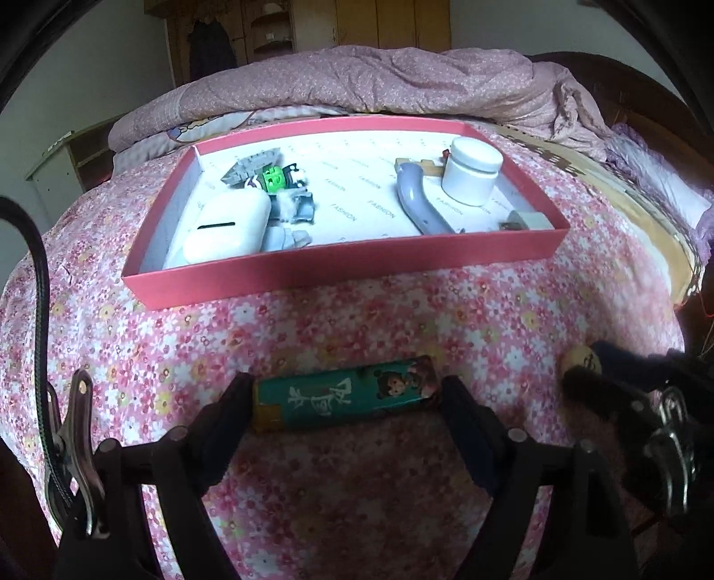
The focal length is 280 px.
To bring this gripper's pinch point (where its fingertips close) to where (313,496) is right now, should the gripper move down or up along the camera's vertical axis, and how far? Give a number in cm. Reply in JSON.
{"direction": "down", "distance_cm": 4.1}

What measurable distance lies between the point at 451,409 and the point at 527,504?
5.6cm

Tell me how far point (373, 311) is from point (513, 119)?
86.4cm

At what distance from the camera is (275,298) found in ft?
0.458

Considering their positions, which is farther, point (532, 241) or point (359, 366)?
point (532, 241)

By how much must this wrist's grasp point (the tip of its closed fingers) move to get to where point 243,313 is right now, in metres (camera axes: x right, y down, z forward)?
(-0.052, -0.031, 0.004)

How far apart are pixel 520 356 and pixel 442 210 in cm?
11.5

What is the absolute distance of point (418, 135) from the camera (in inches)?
9.33

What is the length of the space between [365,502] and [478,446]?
51mm

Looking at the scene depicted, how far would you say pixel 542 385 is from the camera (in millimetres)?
112

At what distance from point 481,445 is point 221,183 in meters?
0.256

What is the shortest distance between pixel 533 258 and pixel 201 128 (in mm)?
799

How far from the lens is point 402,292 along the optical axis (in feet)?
0.466

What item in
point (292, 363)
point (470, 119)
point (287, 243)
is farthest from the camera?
point (470, 119)

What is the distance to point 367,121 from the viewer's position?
0.733 ft

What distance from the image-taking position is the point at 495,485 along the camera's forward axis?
58 millimetres

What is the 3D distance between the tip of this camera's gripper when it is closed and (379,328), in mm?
29

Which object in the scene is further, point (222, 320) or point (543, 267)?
point (543, 267)

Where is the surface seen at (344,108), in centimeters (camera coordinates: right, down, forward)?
(-0.3, -52.7, 59.6)

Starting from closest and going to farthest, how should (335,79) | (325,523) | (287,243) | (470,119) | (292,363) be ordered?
(325,523) → (292,363) → (287,243) → (335,79) → (470,119)

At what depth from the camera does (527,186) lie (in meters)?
0.169

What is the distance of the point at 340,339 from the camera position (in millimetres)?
128

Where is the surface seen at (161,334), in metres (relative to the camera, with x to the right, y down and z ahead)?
(-0.104, 0.016, 0.129)

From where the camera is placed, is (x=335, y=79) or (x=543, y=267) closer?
(x=543, y=267)

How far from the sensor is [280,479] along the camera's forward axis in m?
0.092

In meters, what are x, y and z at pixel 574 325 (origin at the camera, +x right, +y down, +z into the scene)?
(0.148, 0.013, 0.131)

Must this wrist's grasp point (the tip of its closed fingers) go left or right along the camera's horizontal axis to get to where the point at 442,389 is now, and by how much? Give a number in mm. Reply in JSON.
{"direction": "right", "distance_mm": 41}
